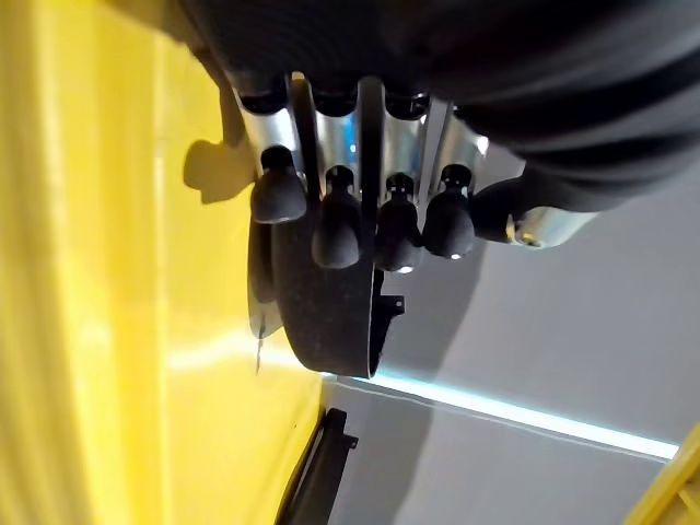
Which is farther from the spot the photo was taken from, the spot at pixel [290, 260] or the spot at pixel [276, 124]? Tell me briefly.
Farther: the spot at pixel [290, 260]
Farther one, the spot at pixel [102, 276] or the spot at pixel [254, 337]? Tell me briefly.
The more distant is the spot at pixel [254, 337].
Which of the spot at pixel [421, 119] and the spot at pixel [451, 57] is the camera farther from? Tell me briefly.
My answer is the spot at pixel [421, 119].
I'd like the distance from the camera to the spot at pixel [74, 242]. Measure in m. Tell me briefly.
Close to 0.077 meters.
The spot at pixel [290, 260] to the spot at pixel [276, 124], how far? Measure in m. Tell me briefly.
Just about 0.057 meters.
